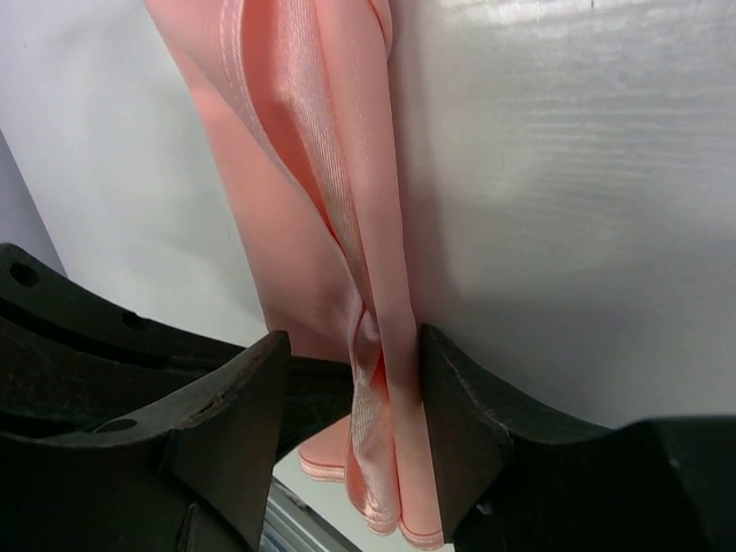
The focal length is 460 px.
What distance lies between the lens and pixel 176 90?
0.195 metres

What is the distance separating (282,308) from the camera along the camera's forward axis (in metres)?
0.182

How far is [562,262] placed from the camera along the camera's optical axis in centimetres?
10.7

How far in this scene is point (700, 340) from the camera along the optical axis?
93 mm

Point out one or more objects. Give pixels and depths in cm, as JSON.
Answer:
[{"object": "strip", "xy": [334, 173], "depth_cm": 12.5}]

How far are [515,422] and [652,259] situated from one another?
4.9 centimetres

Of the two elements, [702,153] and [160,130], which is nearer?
[702,153]

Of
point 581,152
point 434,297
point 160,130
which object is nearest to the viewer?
point 581,152

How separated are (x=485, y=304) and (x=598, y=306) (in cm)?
3.0

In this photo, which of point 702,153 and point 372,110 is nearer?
point 702,153

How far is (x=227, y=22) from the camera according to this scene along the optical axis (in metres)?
0.122

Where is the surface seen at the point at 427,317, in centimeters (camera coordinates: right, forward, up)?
(1.8, 14.6, -1.2)

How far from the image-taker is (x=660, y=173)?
86 millimetres

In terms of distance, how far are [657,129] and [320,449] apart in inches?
6.72

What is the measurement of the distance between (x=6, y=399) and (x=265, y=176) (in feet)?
0.314

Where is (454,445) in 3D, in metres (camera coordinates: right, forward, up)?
(0.017, 0.090, -0.033)

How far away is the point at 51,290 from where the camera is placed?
12.9 cm

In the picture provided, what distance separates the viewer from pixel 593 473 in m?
0.041
